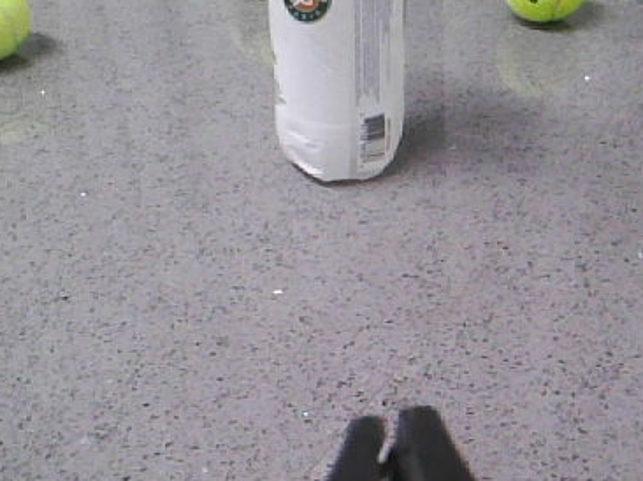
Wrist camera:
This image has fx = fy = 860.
Question: If you measured from the camera, would the point at (498, 341) or the point at (526, 39) be closer?
Answer: The point at (498, 341) is in front.

Question: Give the depth of the point at (615, 325) relative to the camera. [millimeters]
Answer: Maybe 399 mm.

Question: If you stretched a string from the point at (587, 250) straight to the point at (441, 378), how long would it be (millimeters)?
Answer: My estimate is 119 mm.

Question: i need the depth for the point at (552, 174)
[millimeters]
Answer: 498 mm.

